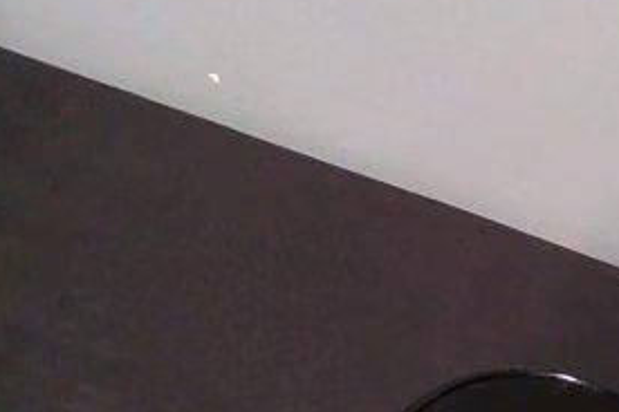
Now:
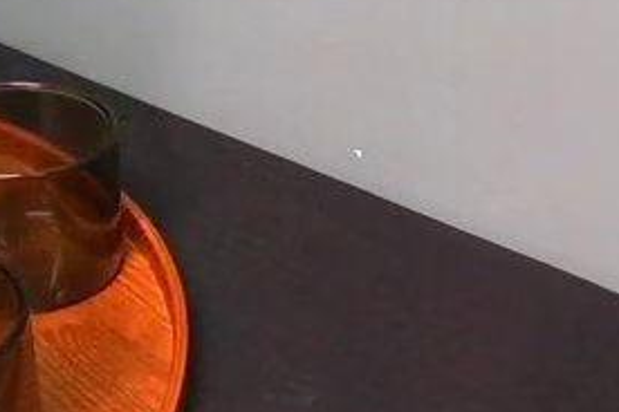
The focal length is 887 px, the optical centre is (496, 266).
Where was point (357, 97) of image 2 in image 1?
[194, 4]
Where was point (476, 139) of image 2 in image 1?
[344, 49]
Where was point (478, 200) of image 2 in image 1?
[359, 129]
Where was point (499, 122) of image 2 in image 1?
[367, 23]
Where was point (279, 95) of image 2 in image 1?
[104, 9]
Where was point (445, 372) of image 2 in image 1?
[285, 369]
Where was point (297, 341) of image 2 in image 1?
[83, 339]
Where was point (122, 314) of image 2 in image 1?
out of view
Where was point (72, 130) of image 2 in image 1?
out of view
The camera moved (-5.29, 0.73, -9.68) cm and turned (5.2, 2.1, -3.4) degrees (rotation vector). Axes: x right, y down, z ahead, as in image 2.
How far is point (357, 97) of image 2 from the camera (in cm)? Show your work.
In image 1: (194, 4)
Lens distortion: small
Without the rotation = (194, 4) rotated by (-5.2, -2.1, 3.4) degrees = (178, 69)
Parallax in x = 178 - 357 = -179 px
Pixels from centre = 178 - 496 = -318 px
Depth = (focal length * move right - pixels from centre * move ahead) / parallax = (887 * (-5.29) - (-318) * (-9.68)) / (-179) = (-4692.23 - 3078.24) / (-179) = -7770.47 / (-179) = 43.4 cm
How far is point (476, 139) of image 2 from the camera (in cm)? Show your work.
In image 1: (344, 49)
Lens distortion: small
Without the rotation = (344, 49) rotated by (-5.2, -2.1, 3.4) degrees = (324, 122)
Parallax in x = 324 - 476 = -152 px
Pixels from centre = 324 - 496 = -172 px
Depth = (focal length * move right - pixels from centre * move ahead) / parallax = (887 * (-5.29) - (-172) * (-9.68)) / (-152) = (-4692.23 - 1664.96) / (-152) = -6357.19 / (-152) = 41.8 cm
